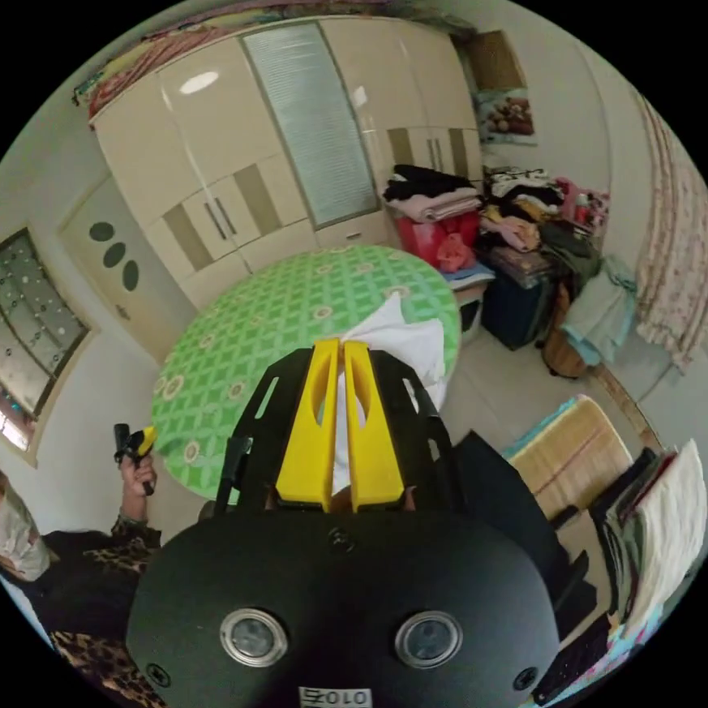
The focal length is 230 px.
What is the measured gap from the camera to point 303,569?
3.5 centimetres

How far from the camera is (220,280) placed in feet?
3.593

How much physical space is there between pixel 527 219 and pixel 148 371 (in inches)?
116.27

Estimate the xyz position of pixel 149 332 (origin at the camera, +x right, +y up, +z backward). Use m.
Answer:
(-1.758, 0.229, -1.493)

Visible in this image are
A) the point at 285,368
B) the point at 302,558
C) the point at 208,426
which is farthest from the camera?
the point at 208,426

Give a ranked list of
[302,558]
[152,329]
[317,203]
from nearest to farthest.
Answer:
[302,558] → [317,203] → [152,329]

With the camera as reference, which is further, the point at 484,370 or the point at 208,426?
the point at 484,370

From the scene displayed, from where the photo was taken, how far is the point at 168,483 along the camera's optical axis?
3.673ft

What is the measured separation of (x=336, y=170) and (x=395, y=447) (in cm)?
134.9

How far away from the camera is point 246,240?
1037 millimetres

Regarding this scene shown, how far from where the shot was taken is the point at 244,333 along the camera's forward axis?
2.161ft

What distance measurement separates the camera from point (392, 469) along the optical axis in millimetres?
63

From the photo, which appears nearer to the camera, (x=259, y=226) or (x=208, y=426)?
(x=208, y=426)

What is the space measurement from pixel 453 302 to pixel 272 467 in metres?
0.570

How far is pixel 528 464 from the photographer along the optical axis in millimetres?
492

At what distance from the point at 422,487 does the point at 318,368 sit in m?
0.064

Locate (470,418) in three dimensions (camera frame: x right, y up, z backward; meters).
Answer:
(0.680, -0.363, -1.188)

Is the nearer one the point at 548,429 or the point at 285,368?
the point at 285,368

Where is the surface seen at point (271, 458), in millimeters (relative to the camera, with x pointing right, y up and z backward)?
(-26, -33, -64)

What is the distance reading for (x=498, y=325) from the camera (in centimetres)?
136.9

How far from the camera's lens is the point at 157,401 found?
0.556 m

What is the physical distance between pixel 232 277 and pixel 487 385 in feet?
5.341

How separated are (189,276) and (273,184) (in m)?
0.653
